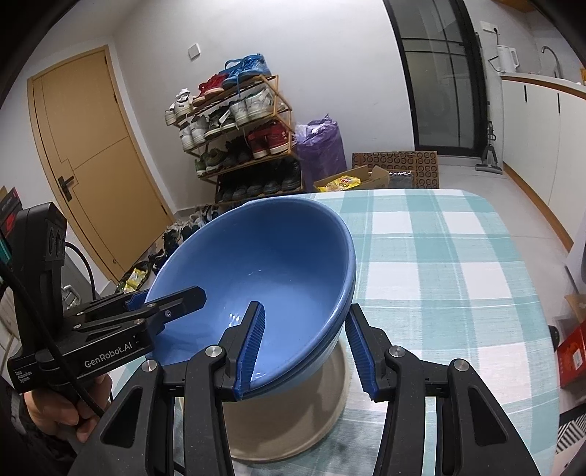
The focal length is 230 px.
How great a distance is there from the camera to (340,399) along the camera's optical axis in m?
0.169

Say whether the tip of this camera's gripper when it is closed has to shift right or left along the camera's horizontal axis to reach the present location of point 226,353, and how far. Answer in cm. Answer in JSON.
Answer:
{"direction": "left", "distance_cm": 3.0}

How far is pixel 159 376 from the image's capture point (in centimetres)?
5.8

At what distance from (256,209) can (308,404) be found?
19.6cm

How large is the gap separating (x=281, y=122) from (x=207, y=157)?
0.503 metres

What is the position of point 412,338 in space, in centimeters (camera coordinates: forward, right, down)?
(23.1, 13.0, 10.1)

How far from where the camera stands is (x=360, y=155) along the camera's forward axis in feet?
3.729

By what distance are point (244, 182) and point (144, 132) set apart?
50.39 inches

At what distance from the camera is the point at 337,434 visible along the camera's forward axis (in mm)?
169

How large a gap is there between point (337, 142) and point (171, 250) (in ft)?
4.107

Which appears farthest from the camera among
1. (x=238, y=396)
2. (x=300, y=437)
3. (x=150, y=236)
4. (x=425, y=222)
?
(x=150, y=236)

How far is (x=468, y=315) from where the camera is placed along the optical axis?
223mm

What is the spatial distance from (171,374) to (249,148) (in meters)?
1.231

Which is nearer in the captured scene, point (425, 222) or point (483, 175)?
point (425, 222)

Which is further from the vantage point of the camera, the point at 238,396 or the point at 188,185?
the point at 188,185

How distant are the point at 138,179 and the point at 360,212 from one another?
2.053m

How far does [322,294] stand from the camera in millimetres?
169

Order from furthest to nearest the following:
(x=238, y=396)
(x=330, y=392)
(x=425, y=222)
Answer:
(x=425, y=222) → (x=330, y=392) → (x=238, y=396)

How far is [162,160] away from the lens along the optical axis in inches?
65.05

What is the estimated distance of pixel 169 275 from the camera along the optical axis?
176 millimetres

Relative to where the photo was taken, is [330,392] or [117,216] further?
[117,216]

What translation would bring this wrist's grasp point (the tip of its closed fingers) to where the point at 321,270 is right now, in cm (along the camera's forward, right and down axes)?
(4.7, 1.3, -2.3)

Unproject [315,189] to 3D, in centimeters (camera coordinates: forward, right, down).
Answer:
(99.1, 5.4, -28.5)

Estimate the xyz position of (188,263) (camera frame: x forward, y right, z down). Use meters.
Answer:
(0.191, -0.108, 0.009)

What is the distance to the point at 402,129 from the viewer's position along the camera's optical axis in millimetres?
997

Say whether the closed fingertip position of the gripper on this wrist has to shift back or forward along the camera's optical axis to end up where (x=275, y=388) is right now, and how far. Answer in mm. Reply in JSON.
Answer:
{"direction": "back", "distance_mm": 39}

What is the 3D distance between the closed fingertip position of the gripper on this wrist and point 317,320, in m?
0.033
